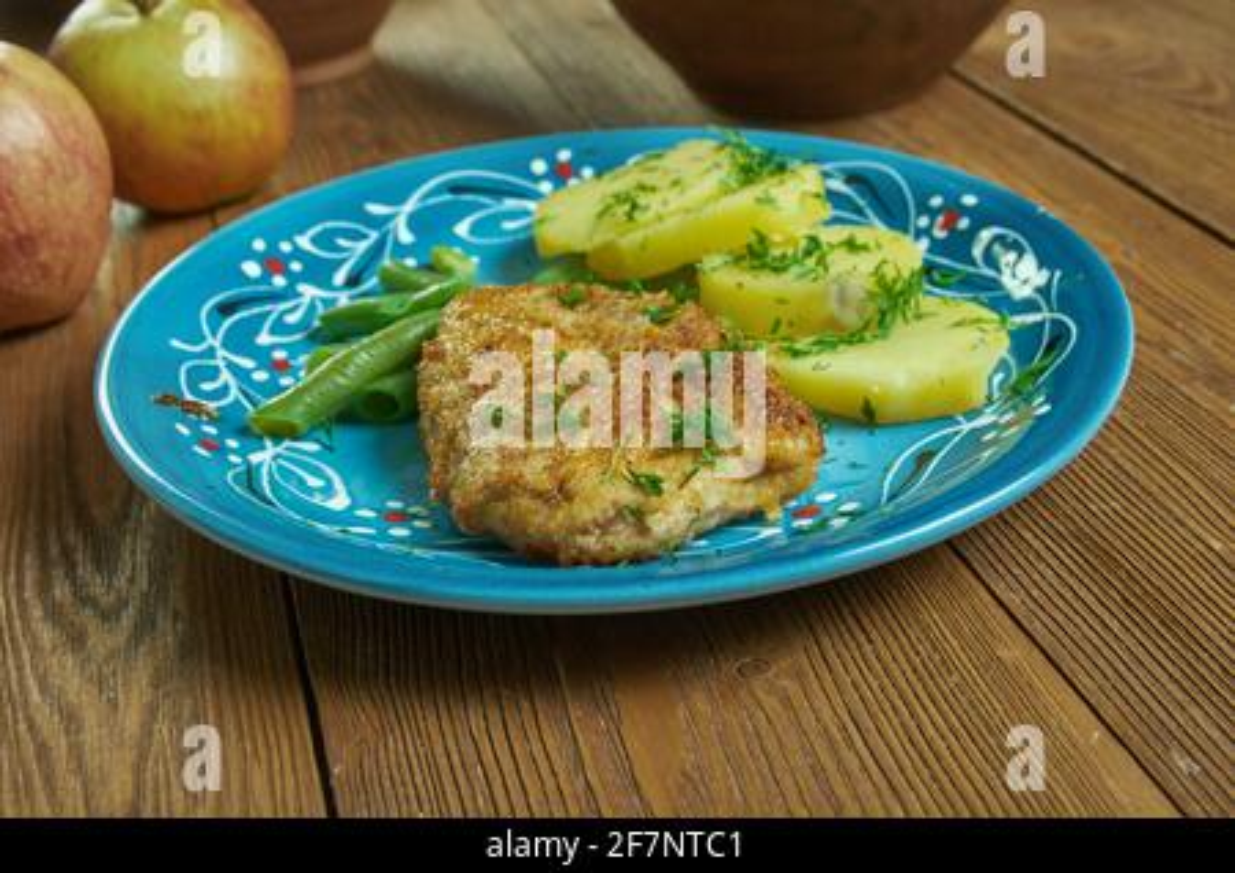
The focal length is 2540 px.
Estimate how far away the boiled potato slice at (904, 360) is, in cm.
58.0
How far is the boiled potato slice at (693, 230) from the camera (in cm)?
63.3
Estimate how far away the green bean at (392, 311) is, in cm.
63.2
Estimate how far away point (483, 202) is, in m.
0.584
